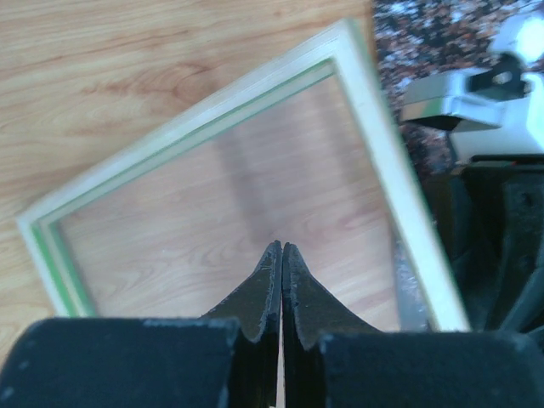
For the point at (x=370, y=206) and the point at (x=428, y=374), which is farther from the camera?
The point at (x=370, y=206)
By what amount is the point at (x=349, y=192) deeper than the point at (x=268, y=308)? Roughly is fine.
Around 331 millimeters
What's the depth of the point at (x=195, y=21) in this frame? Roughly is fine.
Around 391 millimeters
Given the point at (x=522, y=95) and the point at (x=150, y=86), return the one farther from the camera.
The point at (x=150, y=86)
